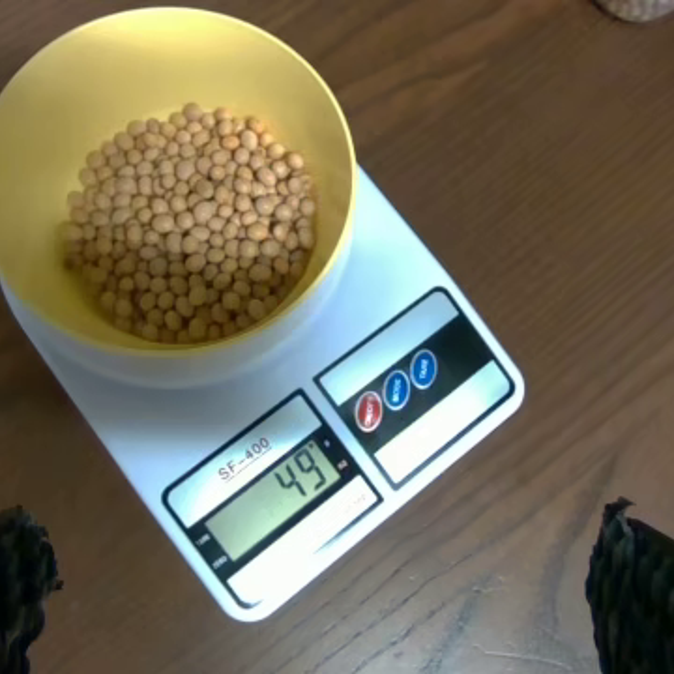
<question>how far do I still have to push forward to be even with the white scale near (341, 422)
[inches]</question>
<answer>5.2</answer>
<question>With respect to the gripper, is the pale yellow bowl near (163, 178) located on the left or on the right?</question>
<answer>left</answer>
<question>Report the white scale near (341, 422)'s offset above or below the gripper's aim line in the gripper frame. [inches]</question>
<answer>2.5 down</answer>
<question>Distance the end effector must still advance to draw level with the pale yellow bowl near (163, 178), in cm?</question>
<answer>16.0</answer>
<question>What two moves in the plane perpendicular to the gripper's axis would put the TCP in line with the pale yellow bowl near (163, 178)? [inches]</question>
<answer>2.4 to the left; 1.0 up</answer>
